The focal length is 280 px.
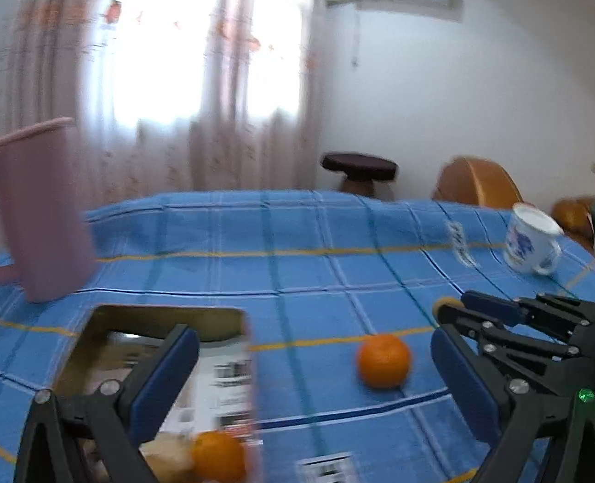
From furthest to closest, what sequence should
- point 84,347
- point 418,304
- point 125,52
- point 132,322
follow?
point 125,52
point 418,304
point 132,322
point 84,347

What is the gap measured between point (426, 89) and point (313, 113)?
1041 millimetres

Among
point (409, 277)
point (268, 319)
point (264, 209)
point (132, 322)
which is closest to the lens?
point (132, 322)

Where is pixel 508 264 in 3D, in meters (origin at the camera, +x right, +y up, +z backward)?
(0.374, -0.039, -0.396)

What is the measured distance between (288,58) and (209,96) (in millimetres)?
936

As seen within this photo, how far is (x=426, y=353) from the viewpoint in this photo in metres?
0.23

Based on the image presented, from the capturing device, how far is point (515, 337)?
0.383 ft

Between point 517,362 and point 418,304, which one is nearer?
point 517,362

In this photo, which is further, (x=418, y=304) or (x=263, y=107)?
(x=263, y=107)

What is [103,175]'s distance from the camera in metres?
0.82

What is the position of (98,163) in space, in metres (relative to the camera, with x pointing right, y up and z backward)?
(-0.713, 0.280, -0.790)

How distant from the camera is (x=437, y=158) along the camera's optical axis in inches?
87.19

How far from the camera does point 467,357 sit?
77 mm

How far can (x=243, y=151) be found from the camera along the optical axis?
160.5 centimetres

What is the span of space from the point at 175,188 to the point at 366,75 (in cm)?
196.6

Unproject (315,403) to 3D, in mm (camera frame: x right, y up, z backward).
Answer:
(12, -124, -190)

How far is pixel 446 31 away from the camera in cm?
168.7

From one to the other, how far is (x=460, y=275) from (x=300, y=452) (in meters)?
0.33

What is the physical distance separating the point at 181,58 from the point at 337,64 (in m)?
1.69

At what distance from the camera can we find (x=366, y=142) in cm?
239.9

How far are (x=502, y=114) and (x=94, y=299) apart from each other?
2.83m

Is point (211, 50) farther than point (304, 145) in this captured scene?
No

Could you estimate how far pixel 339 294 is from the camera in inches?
12.45
